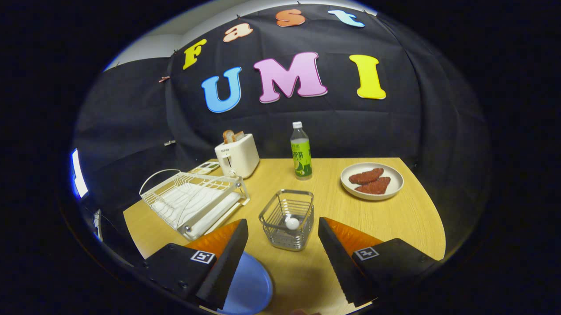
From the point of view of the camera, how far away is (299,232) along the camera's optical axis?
189mm

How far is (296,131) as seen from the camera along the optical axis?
0.438 m

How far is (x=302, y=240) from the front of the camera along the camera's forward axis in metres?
0.204

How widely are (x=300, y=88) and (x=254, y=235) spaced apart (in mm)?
682

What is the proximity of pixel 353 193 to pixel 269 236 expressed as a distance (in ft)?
0.791

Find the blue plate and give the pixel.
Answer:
(249, 288)

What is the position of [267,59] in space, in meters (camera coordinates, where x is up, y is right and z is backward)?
(0.591, -0.074, -0.585)

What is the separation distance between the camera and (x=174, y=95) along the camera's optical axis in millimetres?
855

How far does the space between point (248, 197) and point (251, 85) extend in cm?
63.3

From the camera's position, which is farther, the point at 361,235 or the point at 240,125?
the point at 240,125

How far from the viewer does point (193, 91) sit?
0.785m

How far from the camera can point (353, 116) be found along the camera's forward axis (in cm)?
59.2

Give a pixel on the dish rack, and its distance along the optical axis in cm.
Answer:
[196, 202], 40.7 cm

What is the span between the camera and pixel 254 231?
0.281 metres

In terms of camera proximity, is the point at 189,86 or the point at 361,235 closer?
the point at 361,235

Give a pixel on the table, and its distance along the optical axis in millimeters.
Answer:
(394,220), 205 millimeters

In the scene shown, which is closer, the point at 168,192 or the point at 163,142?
the point at 168,192

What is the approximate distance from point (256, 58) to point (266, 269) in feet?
3.109

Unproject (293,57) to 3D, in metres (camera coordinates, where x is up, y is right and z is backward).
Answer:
(0.573, 0.058, -0.551)

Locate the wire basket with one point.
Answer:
[289,220]

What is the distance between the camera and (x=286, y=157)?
775 millimetres
